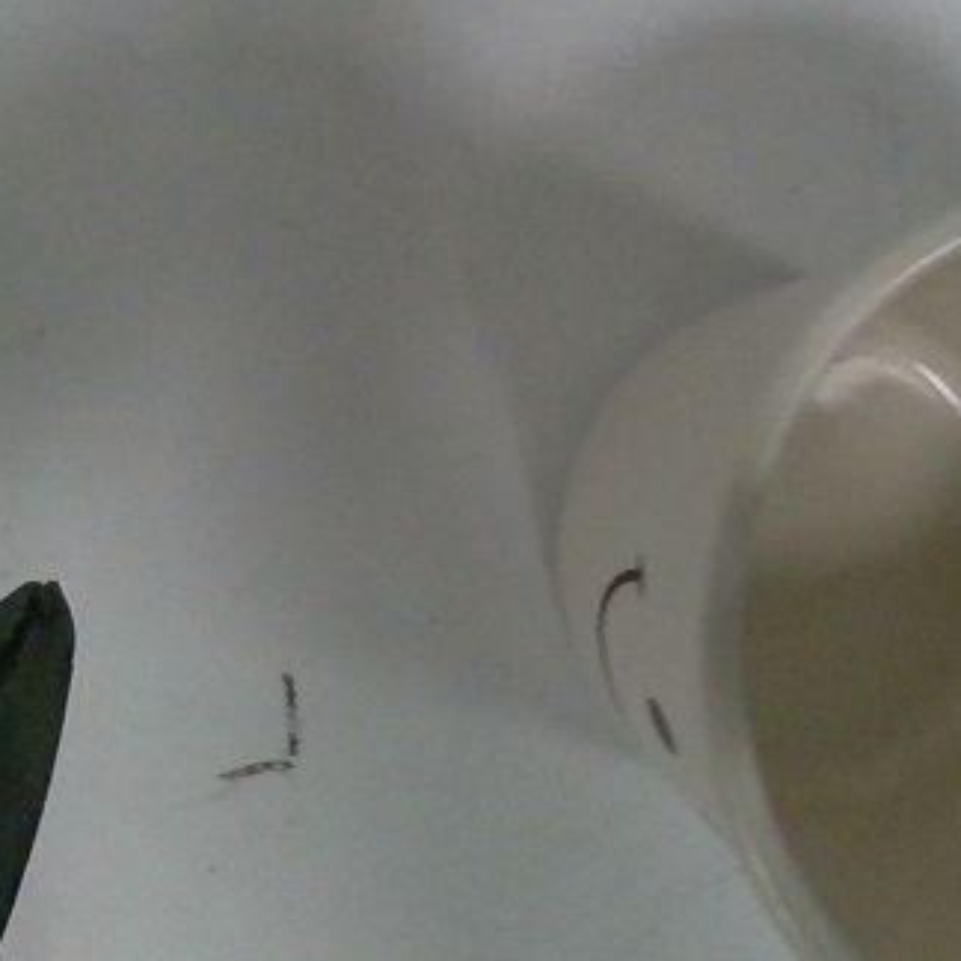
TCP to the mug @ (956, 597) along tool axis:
0.08 m.
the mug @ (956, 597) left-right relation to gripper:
Right.
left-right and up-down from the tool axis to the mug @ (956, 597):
0.08 m to the right, 0.07 m down.
